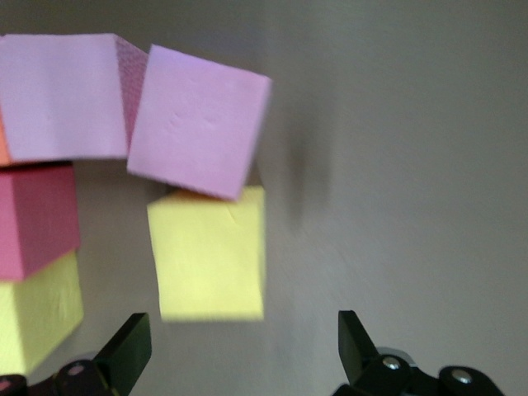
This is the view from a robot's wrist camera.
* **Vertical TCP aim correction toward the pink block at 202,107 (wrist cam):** up
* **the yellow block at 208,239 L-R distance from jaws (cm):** 2 to the left
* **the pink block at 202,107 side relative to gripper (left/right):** left
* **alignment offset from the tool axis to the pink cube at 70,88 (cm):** 8 to the left, 11 up
